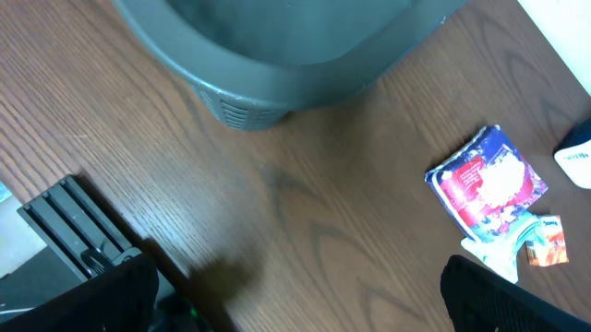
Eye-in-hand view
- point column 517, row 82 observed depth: 20.5 inches
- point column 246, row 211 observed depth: 15.3 inches
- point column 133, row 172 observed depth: 14.4 inches
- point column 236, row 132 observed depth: 15.7 inches
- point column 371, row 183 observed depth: 17.1 inches
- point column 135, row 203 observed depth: 14.2 inches
